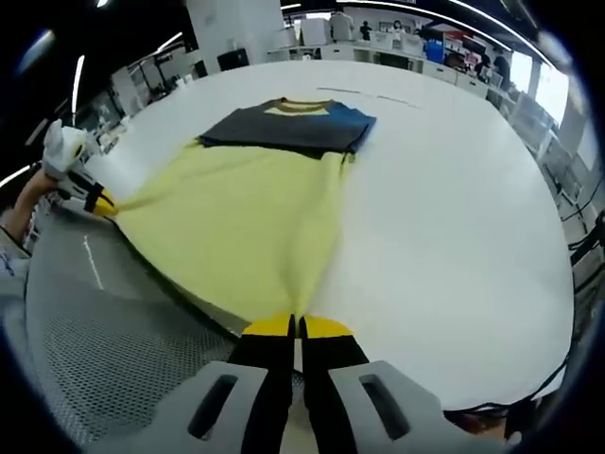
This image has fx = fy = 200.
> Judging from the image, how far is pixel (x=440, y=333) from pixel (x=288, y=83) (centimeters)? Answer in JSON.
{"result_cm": 72.0}
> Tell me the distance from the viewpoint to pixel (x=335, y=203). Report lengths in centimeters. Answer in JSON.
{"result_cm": 21.3}
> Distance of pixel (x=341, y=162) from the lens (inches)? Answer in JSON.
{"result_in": 10.1}
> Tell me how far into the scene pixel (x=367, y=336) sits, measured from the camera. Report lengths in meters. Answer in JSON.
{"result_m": 0.141}
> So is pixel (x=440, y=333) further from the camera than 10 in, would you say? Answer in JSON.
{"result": false}
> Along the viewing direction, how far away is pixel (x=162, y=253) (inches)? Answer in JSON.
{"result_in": 8.0}
